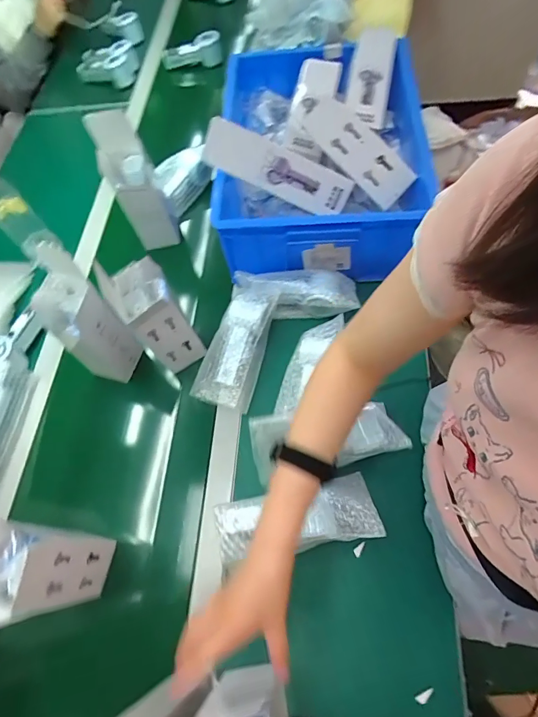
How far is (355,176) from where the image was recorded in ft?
2.137

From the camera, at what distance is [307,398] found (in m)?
0.396

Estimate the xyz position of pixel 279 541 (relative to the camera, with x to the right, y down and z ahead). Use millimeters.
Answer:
(10, 172, 376)

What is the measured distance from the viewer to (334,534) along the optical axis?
1.652 feet

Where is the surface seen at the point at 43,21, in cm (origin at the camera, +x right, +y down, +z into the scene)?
(-57.1, -85.4, 101.6)

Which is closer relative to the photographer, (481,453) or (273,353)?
(481,453)

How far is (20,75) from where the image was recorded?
3.737ft

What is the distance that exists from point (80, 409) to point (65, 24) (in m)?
1.026

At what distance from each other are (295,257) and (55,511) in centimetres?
85.3

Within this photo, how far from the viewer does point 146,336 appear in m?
0.585

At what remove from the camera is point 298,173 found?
0.642m

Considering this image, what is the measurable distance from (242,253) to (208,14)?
109.8 cm

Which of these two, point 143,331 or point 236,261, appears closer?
point 143,331

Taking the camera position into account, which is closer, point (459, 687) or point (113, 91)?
point (459, 687)

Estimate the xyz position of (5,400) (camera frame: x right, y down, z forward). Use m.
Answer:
(-0.428, 0.068, 0.653)

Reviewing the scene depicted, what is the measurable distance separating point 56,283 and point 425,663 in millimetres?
689

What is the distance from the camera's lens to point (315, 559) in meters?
0.550

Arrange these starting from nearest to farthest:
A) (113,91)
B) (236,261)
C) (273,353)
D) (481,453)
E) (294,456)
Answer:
(481,453) < (294,456) < (236,261) < (273,353) < (113,91)

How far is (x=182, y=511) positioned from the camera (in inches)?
42.04

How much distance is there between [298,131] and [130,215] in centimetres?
34.2

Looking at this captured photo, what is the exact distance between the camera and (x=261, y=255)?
66.5cm

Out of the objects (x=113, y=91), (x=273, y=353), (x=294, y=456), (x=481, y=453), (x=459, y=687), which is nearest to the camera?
(x=481, y=453)

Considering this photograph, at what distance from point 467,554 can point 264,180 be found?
0.595 metres
